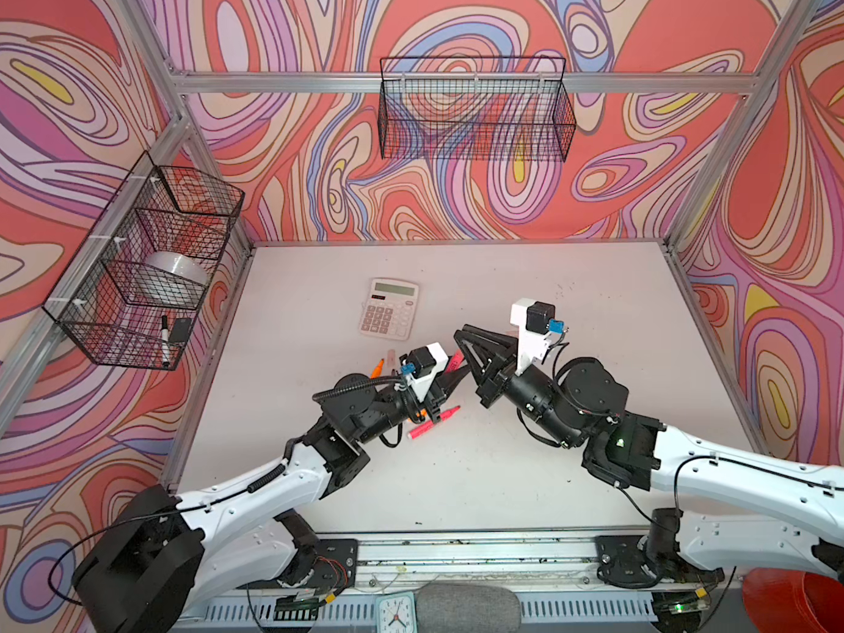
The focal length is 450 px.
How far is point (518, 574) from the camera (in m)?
0.739
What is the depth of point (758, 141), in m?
0.974
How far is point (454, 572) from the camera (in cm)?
73.9
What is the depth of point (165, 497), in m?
0.445
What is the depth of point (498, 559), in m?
0.759
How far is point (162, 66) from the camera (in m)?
0.870
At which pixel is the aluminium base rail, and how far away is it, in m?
(554, 576), 0.738 m
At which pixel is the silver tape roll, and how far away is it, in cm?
(195, 269), 74.7 cm
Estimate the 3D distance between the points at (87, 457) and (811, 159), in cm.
133.5
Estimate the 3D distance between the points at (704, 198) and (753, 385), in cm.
47.7
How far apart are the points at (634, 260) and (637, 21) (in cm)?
59.5
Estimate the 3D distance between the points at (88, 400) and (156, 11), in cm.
70.0
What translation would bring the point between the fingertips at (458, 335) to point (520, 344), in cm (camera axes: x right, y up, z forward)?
7.3, -0.2, -8.6
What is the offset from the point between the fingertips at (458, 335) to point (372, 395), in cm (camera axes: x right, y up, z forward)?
-11.3, -7.2, -5.9
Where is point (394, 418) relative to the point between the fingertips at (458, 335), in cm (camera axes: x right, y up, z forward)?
-9.1, -12.0, 0.5
